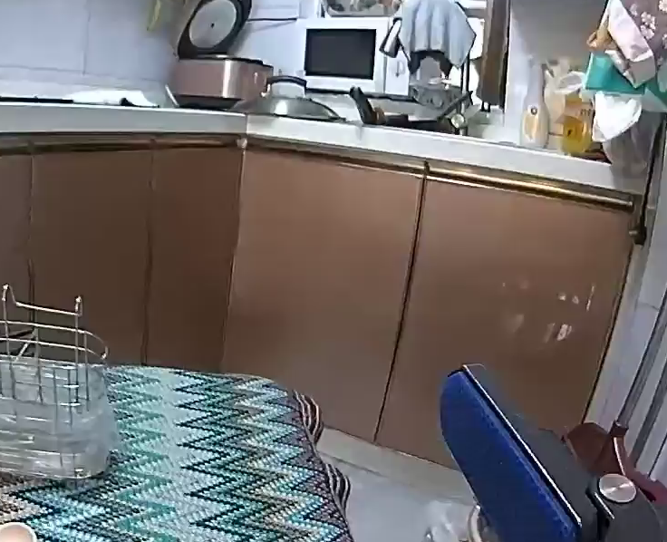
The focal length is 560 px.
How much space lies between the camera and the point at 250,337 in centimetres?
139.7

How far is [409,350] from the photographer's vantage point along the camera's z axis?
1229 mm

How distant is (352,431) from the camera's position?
132.8 cm

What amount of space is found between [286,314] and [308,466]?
0.785 meters

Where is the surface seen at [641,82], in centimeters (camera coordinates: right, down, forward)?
(47.3, -25.2, 70.8)

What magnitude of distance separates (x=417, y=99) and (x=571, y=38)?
514mm

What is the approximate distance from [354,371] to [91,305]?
61.5cm

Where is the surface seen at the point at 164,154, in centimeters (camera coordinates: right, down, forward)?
(-33.2, -23.0, 105.3)

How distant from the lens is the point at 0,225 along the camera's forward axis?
29.08 inches

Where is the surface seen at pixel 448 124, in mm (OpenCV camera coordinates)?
(321, -383, 1461)

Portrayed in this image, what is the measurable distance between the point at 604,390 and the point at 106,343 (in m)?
1.013

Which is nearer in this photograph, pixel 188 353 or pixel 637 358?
pixel 637 358

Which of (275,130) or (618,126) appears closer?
(618,126)

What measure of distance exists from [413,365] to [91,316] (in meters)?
0.690

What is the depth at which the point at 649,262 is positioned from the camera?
0.819 m

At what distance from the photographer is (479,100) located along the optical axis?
153.6 centimetres

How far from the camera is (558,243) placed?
3.456 feet

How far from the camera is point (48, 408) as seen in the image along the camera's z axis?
430 millimetres

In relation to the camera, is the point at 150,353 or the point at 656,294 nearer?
the point at 656,294

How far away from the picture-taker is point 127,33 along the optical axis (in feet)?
5.076

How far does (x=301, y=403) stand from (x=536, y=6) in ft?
4.461

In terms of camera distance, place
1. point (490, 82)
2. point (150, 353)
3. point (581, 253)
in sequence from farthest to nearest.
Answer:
1. point (490, 82)
2. point (150, 353)
3. point (581, 253)

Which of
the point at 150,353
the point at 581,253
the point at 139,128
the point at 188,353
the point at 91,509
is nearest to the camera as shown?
the point at 91,509
